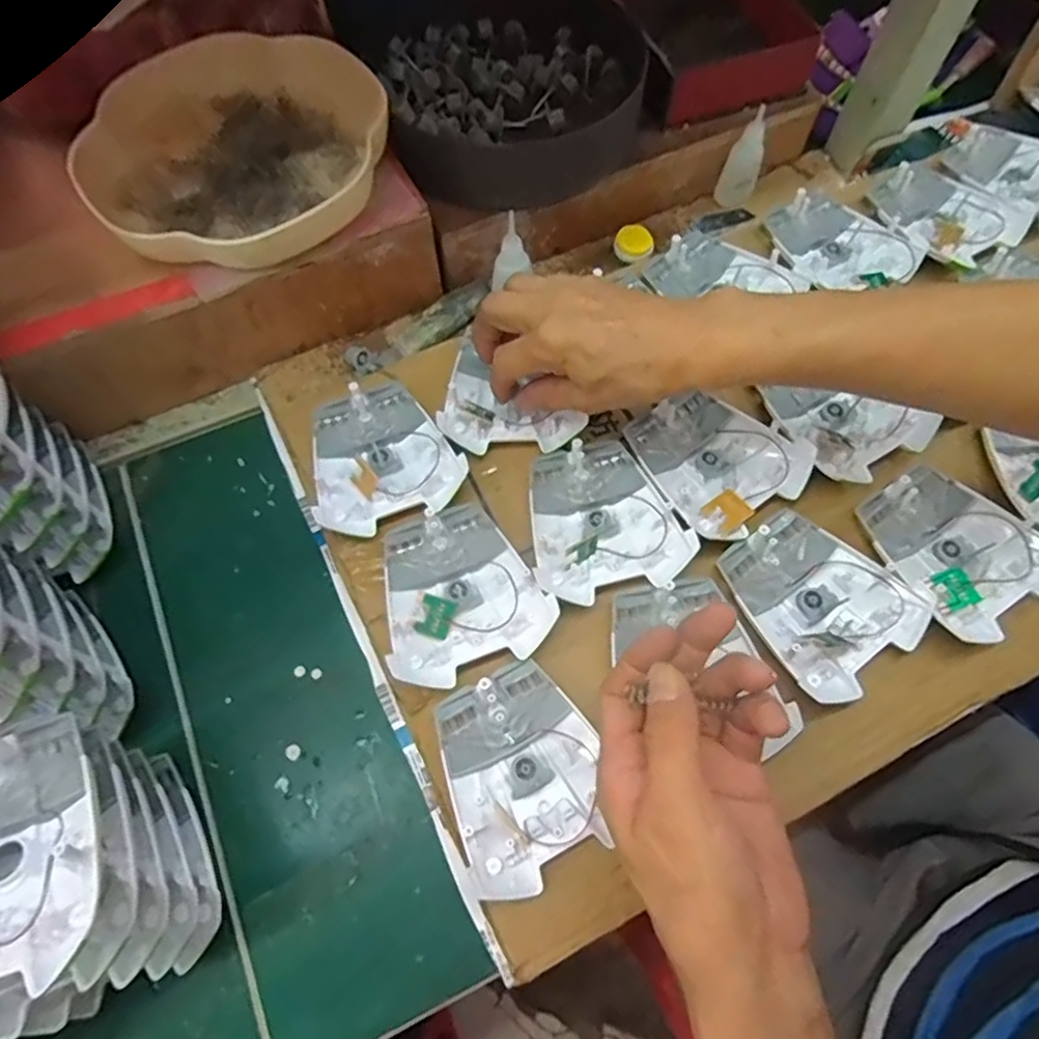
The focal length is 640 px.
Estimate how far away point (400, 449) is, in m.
0.43
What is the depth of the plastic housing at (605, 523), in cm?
42.0
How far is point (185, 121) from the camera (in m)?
0.41
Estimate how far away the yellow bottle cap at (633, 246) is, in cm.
53.2
